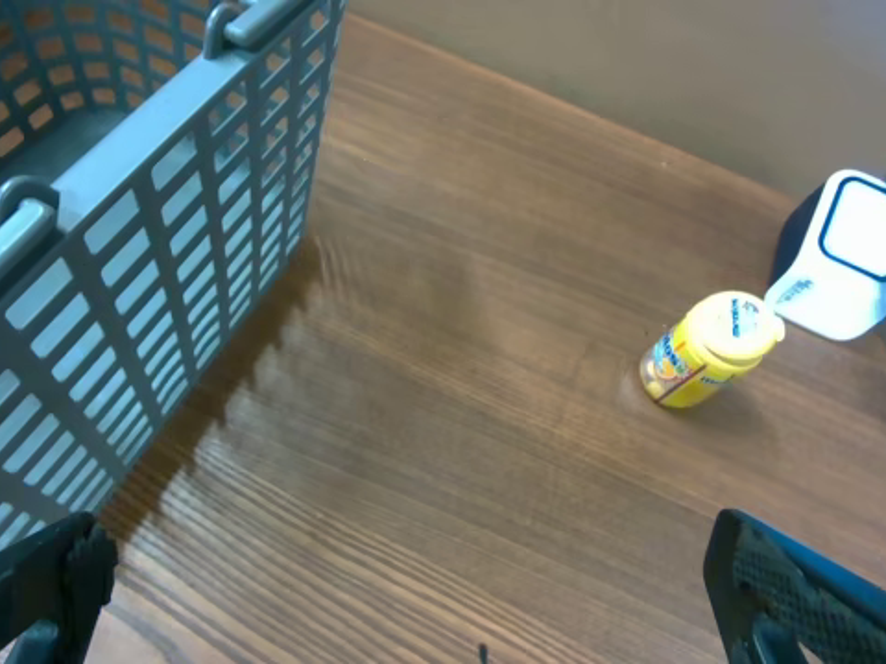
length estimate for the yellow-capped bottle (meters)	0.106
